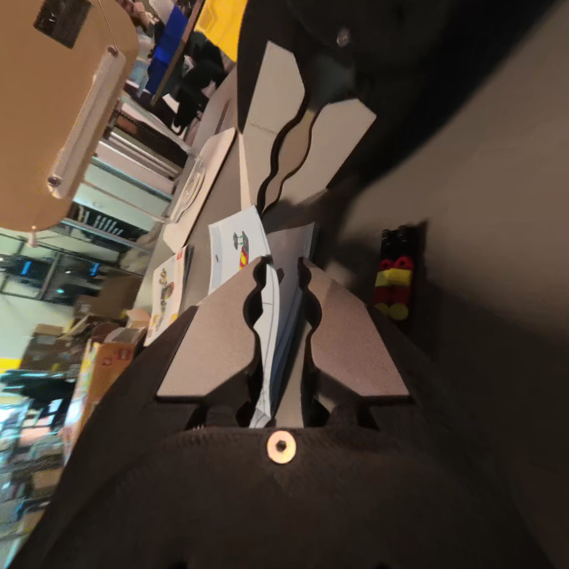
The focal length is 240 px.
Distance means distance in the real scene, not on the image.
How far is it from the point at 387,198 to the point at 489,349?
0.308ft

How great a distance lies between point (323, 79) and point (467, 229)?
4.26 inches

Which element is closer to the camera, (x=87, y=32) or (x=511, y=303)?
(x=511, y=303)

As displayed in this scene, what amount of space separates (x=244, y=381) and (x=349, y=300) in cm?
5.4

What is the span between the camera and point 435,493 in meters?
0.044

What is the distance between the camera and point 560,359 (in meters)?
0.077

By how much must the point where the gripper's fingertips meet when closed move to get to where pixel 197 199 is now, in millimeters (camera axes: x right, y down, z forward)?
(-147, -128, 250)

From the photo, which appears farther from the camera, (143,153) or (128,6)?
(143,153)

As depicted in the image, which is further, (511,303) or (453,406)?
(511,303)

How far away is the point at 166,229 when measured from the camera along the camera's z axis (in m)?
0.495

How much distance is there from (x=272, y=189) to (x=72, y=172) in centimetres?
27.9

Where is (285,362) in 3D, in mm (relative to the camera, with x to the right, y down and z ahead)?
(0, 52, 159)

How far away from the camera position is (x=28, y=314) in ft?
15.234

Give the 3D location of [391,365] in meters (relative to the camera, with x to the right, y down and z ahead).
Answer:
(0.032, 0.025, 0.072)

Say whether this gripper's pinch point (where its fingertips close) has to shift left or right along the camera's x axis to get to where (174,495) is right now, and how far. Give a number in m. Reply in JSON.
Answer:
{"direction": "left", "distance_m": 0.020}

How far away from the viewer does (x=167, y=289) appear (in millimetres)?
360

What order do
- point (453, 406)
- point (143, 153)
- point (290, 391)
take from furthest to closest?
point (143, 153) > point (290, 391) > point (453, 406)

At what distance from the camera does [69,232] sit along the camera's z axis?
4.928 meters

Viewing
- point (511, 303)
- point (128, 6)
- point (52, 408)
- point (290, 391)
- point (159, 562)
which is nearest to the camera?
point (159, 562)

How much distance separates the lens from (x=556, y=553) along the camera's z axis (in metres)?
0.067

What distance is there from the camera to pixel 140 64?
1.893 m

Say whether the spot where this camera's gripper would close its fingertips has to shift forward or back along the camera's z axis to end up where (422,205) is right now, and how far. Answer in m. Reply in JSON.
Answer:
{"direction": "back", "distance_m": 0.027}

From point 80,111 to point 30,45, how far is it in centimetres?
8.2

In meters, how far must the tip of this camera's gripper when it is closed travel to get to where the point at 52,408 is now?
4.308

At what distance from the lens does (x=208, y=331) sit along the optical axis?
0.083m

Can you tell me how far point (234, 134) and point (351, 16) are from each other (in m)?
0.315

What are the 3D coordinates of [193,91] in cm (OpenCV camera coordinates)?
(-77.0, -163.6, 202.3)
